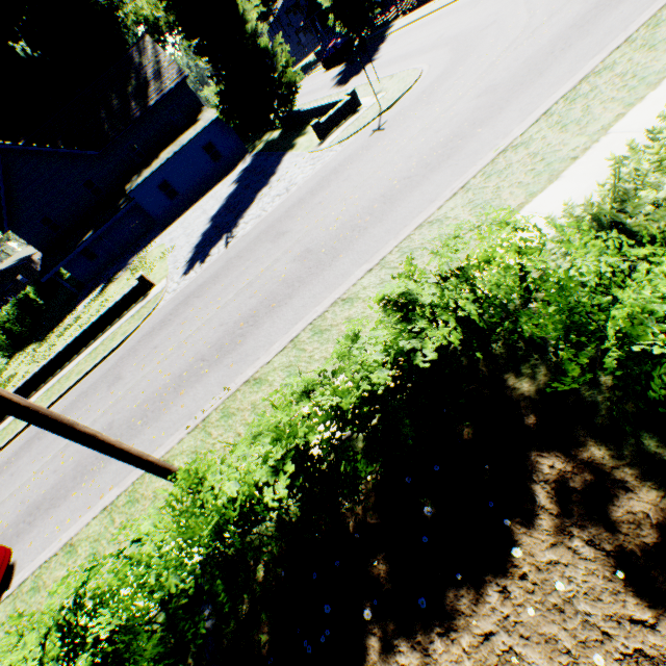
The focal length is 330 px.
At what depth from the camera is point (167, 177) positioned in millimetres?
28016

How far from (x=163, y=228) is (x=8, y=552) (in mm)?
25668

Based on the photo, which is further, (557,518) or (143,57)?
(143,57)

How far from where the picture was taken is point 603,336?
13.2ft

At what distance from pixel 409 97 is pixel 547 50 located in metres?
5.78

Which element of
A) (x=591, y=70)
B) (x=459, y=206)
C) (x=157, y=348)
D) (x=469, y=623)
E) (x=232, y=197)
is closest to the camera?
(x=469, y=623)

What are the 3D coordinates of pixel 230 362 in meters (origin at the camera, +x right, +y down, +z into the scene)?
(-2.68, 0.78, 8.70)

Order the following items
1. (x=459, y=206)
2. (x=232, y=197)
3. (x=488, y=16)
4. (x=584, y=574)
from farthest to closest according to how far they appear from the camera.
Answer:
(x=232, y=197) > (x=488, y=16) > (x=459, y=206) > (x=584, y=574)

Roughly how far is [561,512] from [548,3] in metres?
17.9

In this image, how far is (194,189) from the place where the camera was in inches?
1151

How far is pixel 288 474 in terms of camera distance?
336 cm

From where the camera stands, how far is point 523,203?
250 inches

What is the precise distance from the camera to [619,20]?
29.5ft

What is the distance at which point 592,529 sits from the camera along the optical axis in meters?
3.18

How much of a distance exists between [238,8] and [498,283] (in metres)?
28.4

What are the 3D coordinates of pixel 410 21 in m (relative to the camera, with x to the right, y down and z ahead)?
(6.16, -24.76, 26.45)

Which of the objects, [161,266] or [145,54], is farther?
[145,54]

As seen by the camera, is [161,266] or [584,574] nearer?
[584,574]

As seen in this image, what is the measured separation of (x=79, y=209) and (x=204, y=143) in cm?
1337

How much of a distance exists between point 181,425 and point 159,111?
33.1 metres

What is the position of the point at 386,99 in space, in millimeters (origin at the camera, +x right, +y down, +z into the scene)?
(2578, -11236, 16016)

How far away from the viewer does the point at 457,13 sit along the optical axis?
1989 cm

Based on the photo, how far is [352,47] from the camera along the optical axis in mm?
33094
